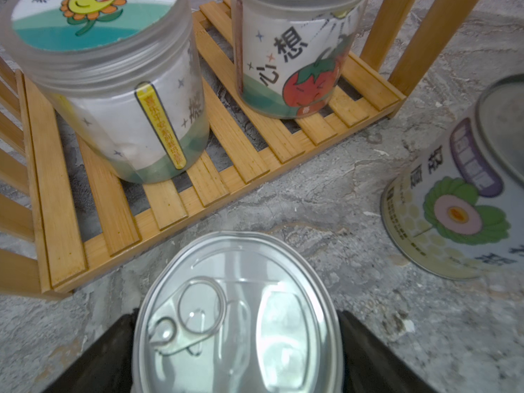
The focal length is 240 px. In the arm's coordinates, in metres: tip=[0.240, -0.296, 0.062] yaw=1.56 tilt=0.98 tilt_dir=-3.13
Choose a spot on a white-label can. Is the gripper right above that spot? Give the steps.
White-label can: at (233, 318)
Where the gripper would land: (235, 320)
Error right in the picture ≈ 0.000 m
Error up in the picture ≈ 0.000 m
Picture right, in the arm's axes = (cos(yaw), sin(yaw)) = (cos(1.56), sin(1.56)) = (0.011, 1.000)
Picture up, in the arm's axes = (-sin(yaw), cos(yaw)) = (-1.000, 0.011)
Move = error right × picture right + error up × picture up = 0.000 × (0.011, 1.000) + 0.000 × (-1.000, 0.011) = (0.000, 0.000) m
Goal = tip + move = (0.240, -0.296) + (0.000, 0.000) = (0.240, -0.296) m
Distance to move = √(0.000² + 0.000²) = 0.000 m
Lined up (within 0.02 m)? 0.000 < 0.02, so yes
